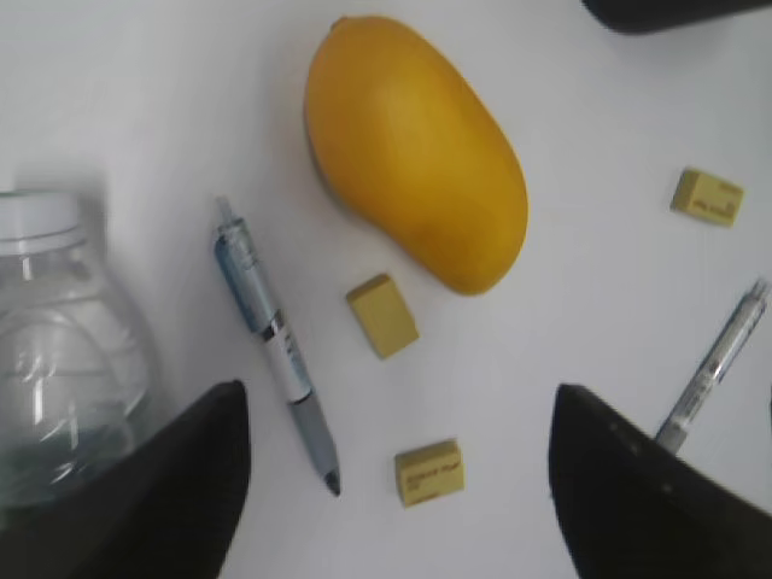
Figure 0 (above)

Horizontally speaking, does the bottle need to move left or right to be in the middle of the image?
Right
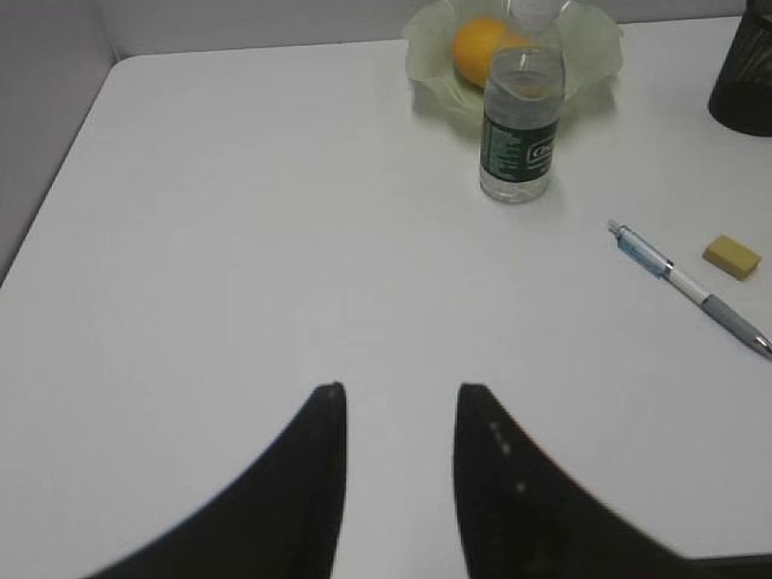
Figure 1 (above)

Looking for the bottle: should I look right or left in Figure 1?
Right
